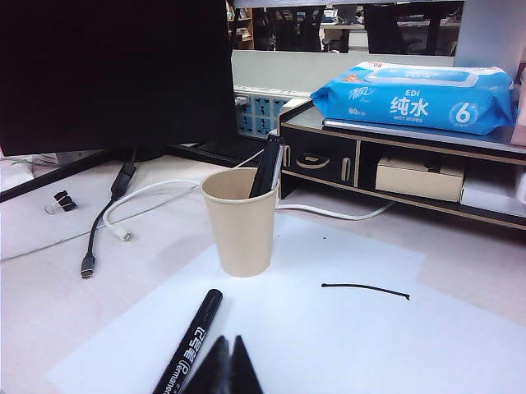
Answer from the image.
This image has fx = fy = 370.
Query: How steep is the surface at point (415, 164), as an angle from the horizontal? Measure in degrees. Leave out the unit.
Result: 11
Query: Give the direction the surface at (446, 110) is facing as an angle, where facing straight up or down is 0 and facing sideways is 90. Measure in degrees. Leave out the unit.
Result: 79
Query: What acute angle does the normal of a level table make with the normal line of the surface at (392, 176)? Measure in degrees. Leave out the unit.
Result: 90
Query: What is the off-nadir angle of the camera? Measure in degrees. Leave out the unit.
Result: 62
